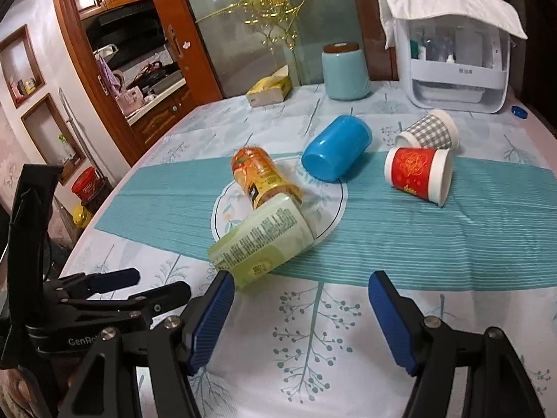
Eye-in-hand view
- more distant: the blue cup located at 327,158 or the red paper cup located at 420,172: the blue cup
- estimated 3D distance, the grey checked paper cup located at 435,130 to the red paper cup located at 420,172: 10 centimetres
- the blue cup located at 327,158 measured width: 6 centimetres
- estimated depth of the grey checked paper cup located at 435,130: 28 centimetres
